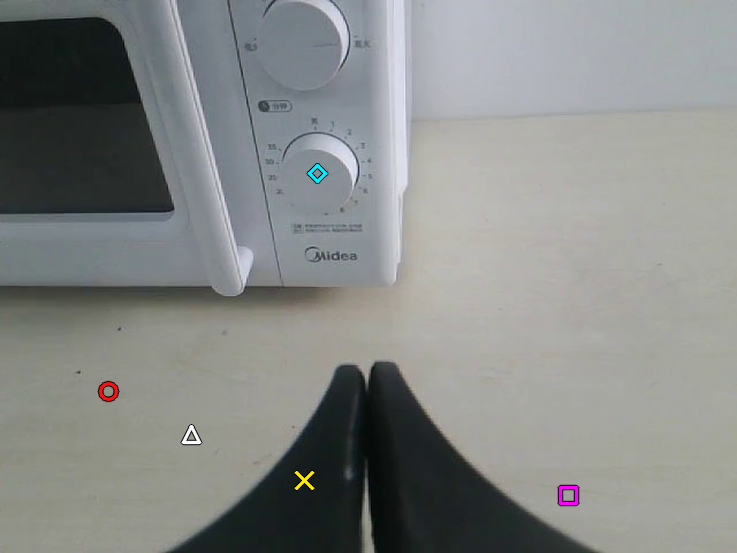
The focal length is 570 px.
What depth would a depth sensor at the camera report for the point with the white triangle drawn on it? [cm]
The point with the white triangle drawn on it sits about 32.3 cm away.

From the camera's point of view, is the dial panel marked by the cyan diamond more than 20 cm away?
yes

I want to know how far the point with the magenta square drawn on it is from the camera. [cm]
Looks like 27.7 cm.

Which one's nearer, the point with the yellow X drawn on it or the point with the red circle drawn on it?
It looks like the point with the yellow X drawn on it is nearer.

